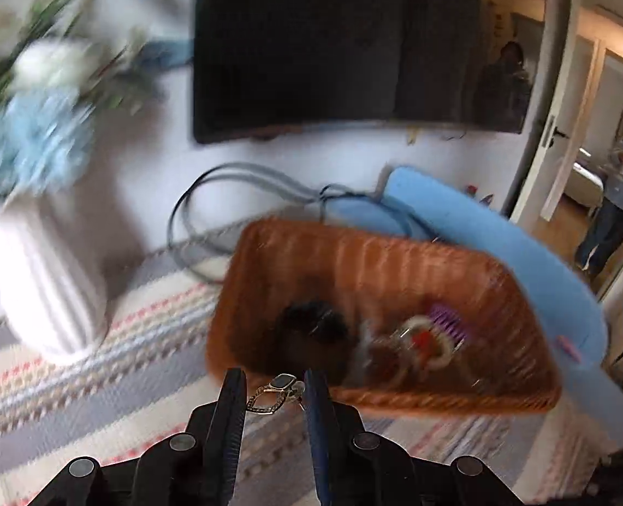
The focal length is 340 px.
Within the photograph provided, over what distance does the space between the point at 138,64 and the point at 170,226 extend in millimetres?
189

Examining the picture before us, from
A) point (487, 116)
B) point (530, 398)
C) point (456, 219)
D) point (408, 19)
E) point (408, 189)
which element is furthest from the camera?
point (487, 116)

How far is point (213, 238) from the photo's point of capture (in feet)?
1.284

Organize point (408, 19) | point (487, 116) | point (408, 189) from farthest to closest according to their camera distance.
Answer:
point (487, 116)
point (408, 189)
point (408, 19)

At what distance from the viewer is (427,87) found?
1.250 ft

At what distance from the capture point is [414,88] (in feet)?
1.191

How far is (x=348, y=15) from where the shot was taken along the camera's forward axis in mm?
245

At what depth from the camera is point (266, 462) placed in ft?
0.665

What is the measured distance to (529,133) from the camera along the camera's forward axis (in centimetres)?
132.3

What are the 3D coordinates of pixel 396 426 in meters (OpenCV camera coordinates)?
(0.071, 0.136, 0.240)

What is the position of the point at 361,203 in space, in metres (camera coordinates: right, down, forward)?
(0.083, -0.081, 0.548)

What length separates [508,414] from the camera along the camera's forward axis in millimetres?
196

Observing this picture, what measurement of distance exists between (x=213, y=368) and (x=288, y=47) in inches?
9.51

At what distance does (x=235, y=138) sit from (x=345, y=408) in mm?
215

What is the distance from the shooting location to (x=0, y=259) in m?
0.154

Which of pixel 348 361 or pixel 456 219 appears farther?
pixel 456 219

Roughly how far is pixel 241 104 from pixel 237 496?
0.282 m

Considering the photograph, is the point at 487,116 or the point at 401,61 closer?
the point at 401,61

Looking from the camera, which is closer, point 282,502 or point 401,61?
point 282,502

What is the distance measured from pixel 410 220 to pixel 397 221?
2.5 centimetres

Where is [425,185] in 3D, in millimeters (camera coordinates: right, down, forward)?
(178, -107, 497)

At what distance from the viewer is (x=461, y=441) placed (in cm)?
23.2

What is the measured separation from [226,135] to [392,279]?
21.8 centimetres
